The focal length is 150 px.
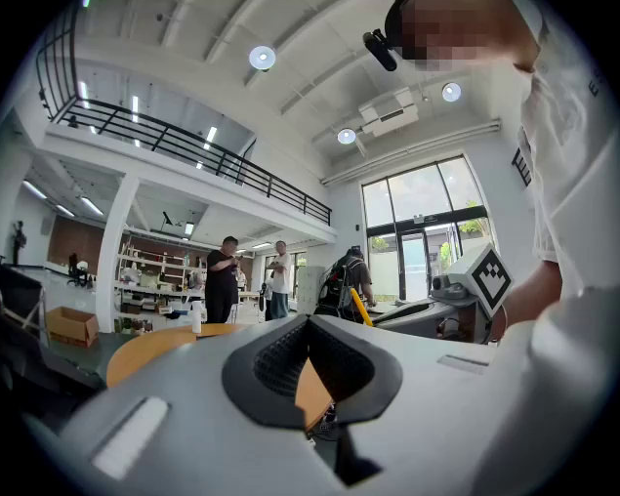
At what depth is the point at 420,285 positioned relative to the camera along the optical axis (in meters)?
3.371

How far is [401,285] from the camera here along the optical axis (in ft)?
11.952

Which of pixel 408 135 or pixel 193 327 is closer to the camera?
pixel 193 327

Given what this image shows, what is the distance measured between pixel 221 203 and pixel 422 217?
4.965 meters

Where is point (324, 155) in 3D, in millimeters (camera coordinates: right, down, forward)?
(586, -3690, 5291)

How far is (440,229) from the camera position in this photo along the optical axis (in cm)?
326.3

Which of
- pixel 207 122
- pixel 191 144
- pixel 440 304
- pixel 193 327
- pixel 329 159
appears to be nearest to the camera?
pixel 440 304

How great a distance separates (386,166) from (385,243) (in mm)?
2571

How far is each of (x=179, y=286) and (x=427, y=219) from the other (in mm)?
5891

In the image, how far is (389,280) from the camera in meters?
3.916

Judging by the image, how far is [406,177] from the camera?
158.37 inches

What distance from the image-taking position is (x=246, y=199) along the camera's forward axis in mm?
2745

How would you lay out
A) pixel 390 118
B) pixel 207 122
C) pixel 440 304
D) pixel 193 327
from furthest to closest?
pixel 207 122 → pixel 390 118 → pixel 193 327 → pixel 440 304

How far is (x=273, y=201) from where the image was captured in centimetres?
317.1

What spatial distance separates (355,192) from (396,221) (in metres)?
1.738

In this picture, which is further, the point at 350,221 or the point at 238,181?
the point at 350,221

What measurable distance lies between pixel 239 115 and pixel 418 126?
5.384m

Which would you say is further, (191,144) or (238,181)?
(238,181)

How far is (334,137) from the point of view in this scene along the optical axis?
4.341 meters

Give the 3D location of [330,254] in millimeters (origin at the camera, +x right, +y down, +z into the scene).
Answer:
(710, 221, 5063)

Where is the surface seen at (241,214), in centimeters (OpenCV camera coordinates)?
(-139.7, -68.8, 281.3)

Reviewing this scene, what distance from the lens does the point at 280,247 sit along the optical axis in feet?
9.820

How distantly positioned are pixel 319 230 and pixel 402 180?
127.42 inches
